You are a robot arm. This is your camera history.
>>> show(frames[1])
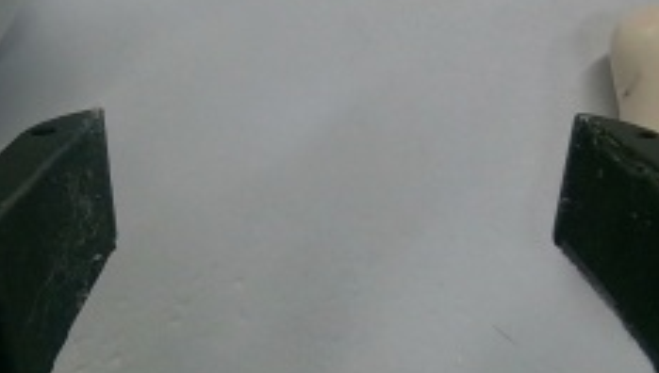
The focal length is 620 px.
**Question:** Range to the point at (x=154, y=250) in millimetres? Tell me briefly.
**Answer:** About 168 millimetres.

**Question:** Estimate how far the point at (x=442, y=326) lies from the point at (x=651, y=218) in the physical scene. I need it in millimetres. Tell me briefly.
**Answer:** That's roughly 94 millimetres.

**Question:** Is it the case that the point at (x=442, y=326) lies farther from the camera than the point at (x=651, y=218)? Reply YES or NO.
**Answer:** YES

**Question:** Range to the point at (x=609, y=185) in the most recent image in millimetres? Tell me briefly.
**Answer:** About 95 millimetres.

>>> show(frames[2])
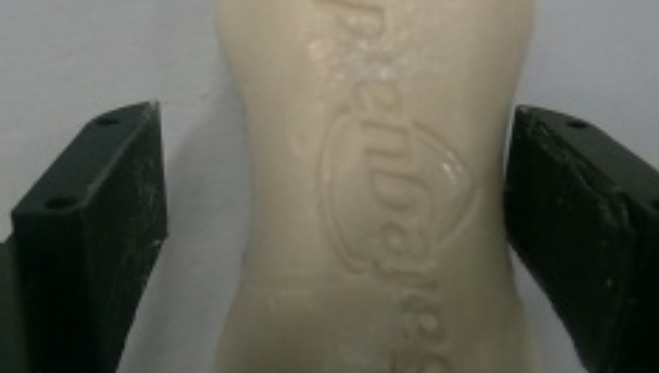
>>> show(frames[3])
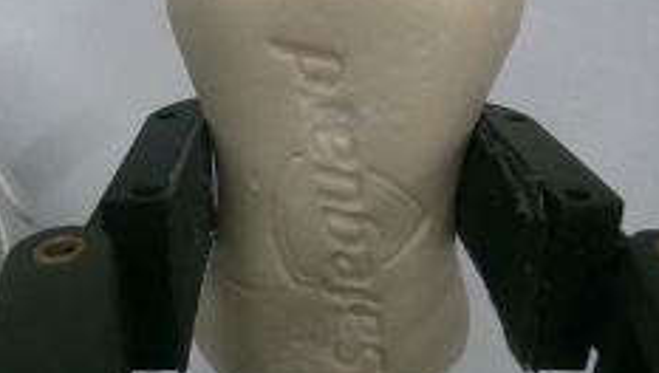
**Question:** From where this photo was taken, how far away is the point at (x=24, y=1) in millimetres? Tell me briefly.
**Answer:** Roughly 228 millimetres.

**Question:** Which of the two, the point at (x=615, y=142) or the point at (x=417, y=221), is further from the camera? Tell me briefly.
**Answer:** The point at (x=615, y=142) is farther.

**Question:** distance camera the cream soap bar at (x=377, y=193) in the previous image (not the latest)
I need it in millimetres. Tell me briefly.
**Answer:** Somewhere near 89 millimetres.

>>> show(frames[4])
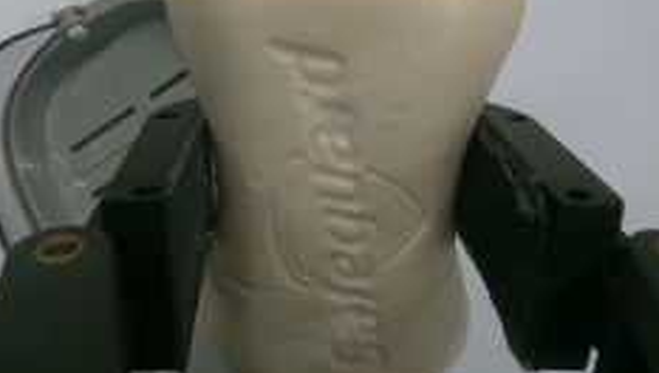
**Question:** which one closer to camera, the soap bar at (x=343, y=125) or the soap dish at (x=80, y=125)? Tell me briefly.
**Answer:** The soap bar is nearer.

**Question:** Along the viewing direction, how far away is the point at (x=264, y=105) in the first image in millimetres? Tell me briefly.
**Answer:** Maybe 192 millimetres.

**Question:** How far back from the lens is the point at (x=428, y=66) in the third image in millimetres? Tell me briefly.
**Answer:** 89 millimetres from the camera.

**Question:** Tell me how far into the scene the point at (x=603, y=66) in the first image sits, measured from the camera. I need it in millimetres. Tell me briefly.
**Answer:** Roughly 219 millimetres from the viewpoint.

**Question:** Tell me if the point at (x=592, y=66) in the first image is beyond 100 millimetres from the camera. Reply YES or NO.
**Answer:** YES

